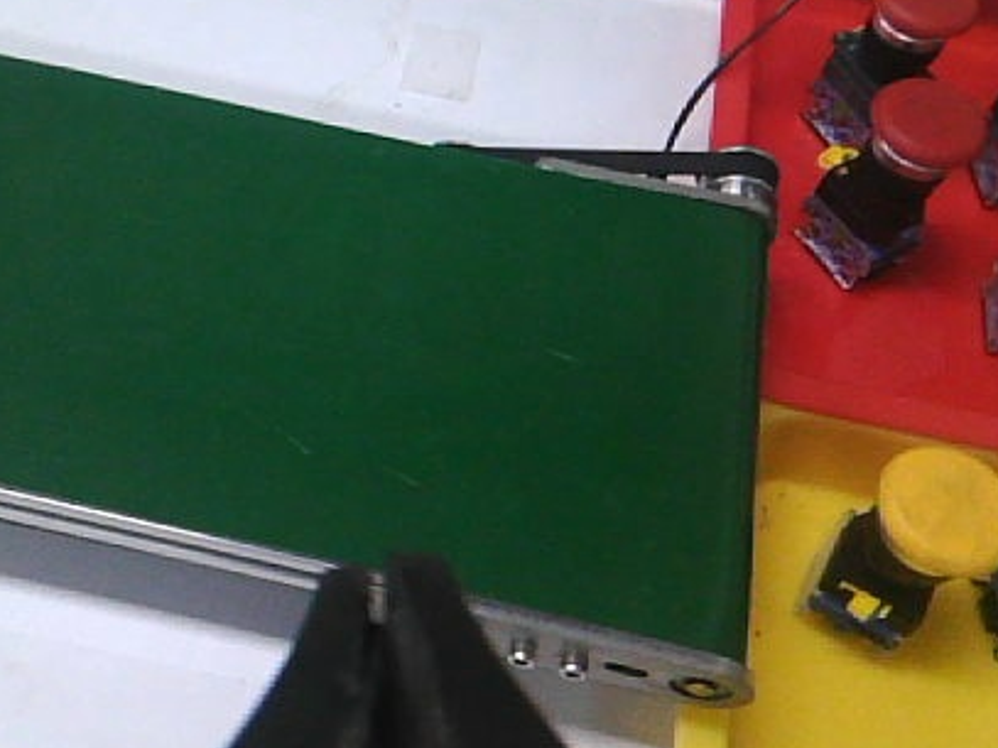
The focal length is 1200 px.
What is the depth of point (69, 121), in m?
0.393
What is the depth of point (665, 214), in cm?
38.7
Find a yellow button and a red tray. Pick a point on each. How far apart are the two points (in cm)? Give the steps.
Yellow button: pixel (947, 508), depth ≈ 32.8 cm
Red tray: pixel (886, 354), depth ≈ 44.4 cm
Gap across the image ≈ 5.1 cm
Depth gap = 44.4 - 32.8 = 11.6 cm
Straight-line distance = √(gap across the image² + depth gap²) = √(5.1² + 11.6²) = 12.7 cm
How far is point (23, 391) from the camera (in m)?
0.341
